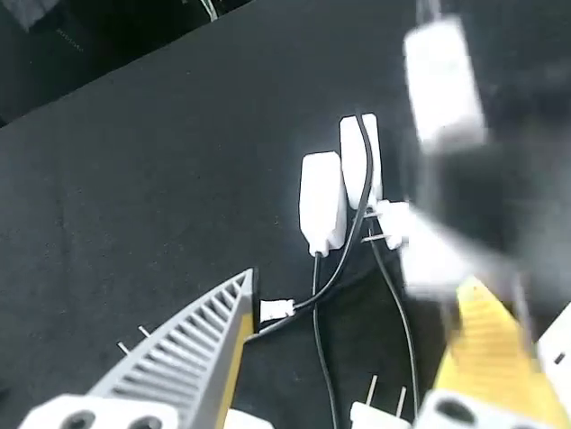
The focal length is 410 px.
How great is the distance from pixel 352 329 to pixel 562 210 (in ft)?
0.423

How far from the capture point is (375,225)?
0.782 ft

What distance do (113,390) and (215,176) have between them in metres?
0.224

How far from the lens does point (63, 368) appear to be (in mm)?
234

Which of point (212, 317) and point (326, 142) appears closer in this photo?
point (212, 317)

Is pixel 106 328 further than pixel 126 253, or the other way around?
pixel 126 253

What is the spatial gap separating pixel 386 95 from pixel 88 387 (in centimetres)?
26.9

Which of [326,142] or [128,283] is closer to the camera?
[128,283]

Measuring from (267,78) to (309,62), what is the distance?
3.8 centimetres

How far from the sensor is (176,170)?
12.09 inches

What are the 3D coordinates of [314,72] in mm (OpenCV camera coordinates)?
(24, -116, 335)

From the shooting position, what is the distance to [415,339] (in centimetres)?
20.1

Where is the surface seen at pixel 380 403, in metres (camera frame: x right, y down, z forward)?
(0.043, 0.086, 0.189)

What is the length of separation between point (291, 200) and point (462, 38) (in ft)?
0.624

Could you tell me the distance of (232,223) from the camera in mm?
266

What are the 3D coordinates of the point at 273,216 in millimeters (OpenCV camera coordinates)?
(-8, 1, 262)

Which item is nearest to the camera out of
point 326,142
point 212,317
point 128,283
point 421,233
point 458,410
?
point 458,410

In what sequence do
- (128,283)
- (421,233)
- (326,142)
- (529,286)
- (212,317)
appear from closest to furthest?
(212,317) < (529,286) < (421,233) < (128,283) < (326,142)

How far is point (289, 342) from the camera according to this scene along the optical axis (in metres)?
0.213

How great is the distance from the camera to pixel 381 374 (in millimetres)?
196

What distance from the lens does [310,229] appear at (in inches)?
8.78

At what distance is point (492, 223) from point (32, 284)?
291 mm

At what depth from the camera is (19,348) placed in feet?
0.816
